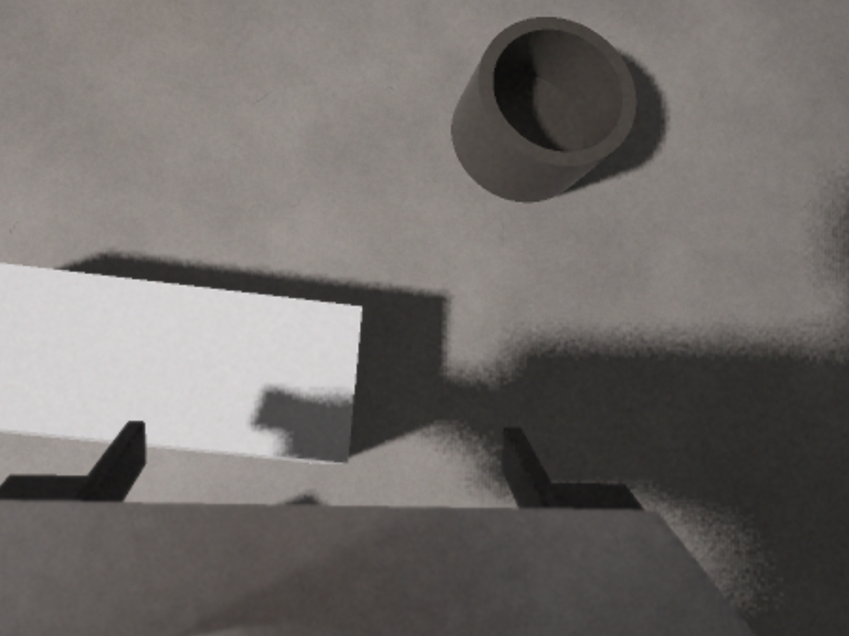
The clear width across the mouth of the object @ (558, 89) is 5 centimetres.
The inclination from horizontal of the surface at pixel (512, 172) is 89 degrees.
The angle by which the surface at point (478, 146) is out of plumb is 1 degree.
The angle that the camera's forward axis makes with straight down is 17 degrees.
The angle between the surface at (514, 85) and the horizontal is 2 degrees.
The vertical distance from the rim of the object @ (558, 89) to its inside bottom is 3 centimetres.
